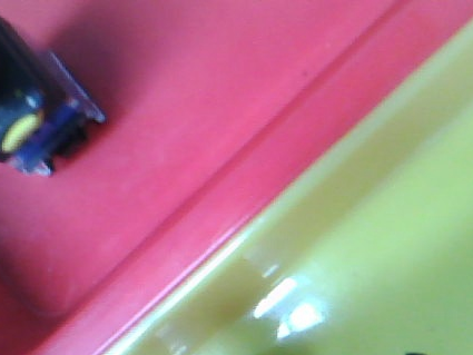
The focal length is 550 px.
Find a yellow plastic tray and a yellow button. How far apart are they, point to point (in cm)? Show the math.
Yellow plastic tray: pixel (433, 238), depth: about 16.6 cm
Yellow button: pixel (28, 125), depth: about 15.3 cm
Difference across the image: about 12.1 cm
Depth difference = 16.6 - 15.3 = 1.3 cm
Total distance = sqrt(difference across the image^2 + depth difference^2) = sqrt(12.1^2 + 1.3^2) = 12.2 cm
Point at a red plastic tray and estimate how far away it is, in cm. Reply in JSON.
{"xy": [16, 273], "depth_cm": 19.4}
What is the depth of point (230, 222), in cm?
14.9
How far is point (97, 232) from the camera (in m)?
0.188
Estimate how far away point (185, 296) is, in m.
0.153
